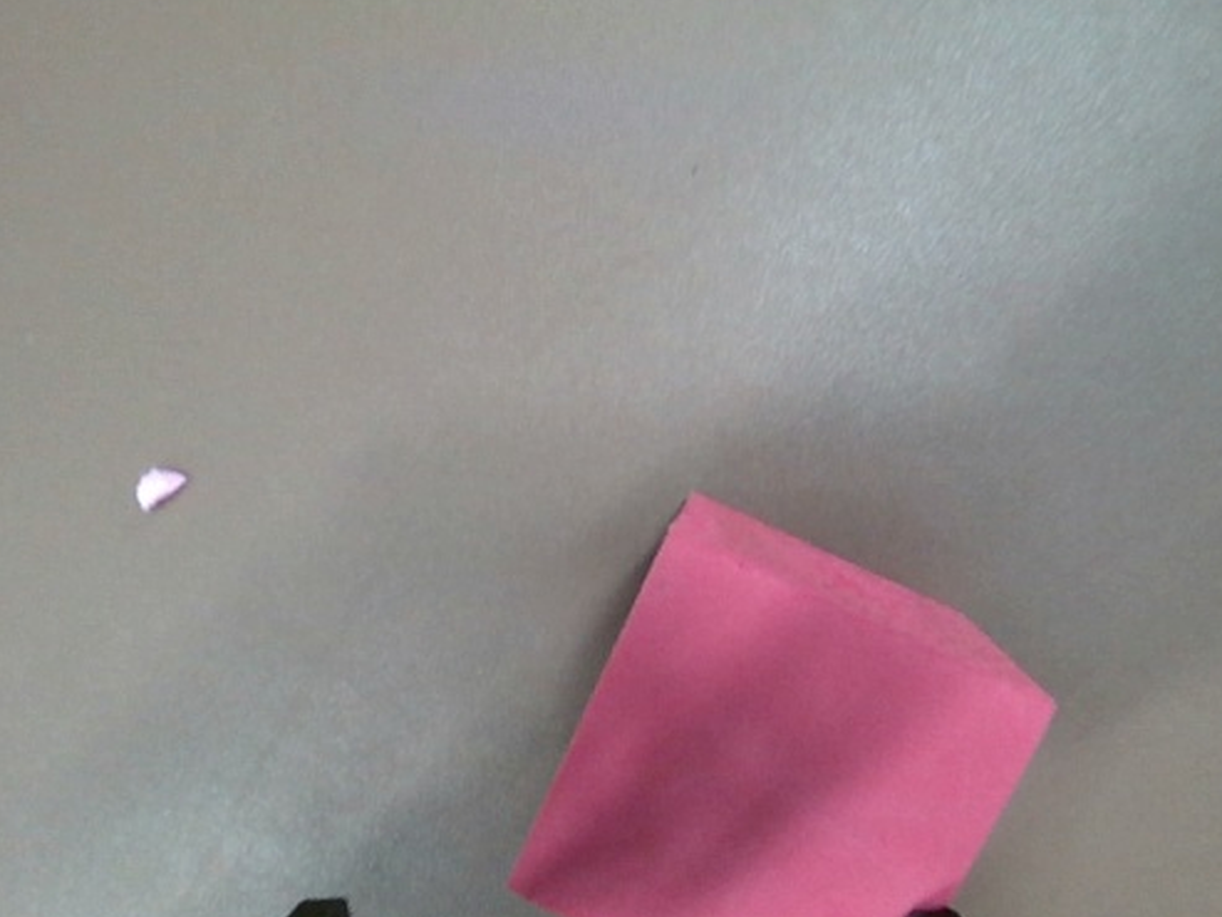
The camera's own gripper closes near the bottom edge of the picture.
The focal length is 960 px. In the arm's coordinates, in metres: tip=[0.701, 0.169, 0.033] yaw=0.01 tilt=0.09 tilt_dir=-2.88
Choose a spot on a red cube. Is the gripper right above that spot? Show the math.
Red cube: at (779, 767)
Spot straight below the gripper: (662, 816)
Gap right in the picture ≈ 0.024 m
Gap up in the picture ≈ 0.034 m
Picture right, in the arm's axes = (cos(yaw), sin(yaw)) = (cos(0.01), sin(0.01)) = (1.000, 0.010)
Picture up, in the arm's axes = (-sin(yaw), cos(yaw)) = (-0.010, 1.000)
Move = gap right * picture right + gap up * picture up = 0.024 * (1.000, 0.010) + 0.034 * (-0.010, 1.000) = (0.024, 0.034) m
Target = tip + move = (0.701, 0.169) + (0.024, 0.034) = (0.725, 0.203) m
Distance to move = sqrt(0.024^2 + 0.034^2) = 0.042 m
Lined up (within 0.02 m)? 0.042 >= 0.02, so no
